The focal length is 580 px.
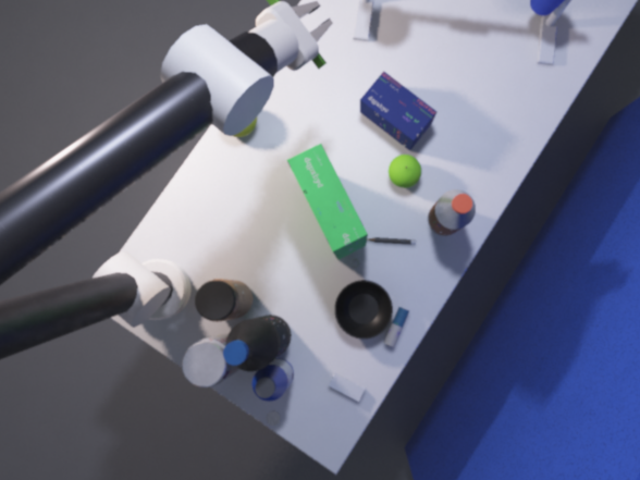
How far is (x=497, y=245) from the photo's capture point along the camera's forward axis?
170.7 cm

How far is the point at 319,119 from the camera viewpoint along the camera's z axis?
109.1cm

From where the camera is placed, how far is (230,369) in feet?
3.08

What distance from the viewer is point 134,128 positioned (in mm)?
559

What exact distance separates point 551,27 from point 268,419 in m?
0.90

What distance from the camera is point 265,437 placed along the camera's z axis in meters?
1.70

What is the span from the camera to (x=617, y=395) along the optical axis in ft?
2.39

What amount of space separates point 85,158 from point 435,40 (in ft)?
2.52

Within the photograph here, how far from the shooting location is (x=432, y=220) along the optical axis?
99.4cm

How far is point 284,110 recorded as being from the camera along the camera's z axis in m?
1.10

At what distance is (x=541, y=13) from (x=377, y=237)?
0.50 m

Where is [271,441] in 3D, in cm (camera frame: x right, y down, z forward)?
(-13.6, 57.5, 170.1)

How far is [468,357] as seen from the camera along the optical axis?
5.233ft

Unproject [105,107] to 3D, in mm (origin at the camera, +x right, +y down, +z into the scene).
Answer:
(-659, -410, 1827)

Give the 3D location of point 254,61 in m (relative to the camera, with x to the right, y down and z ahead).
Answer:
(-0.071, -0.194, 0.631)

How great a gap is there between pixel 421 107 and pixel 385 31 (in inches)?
7.89

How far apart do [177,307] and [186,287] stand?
1.44 inches
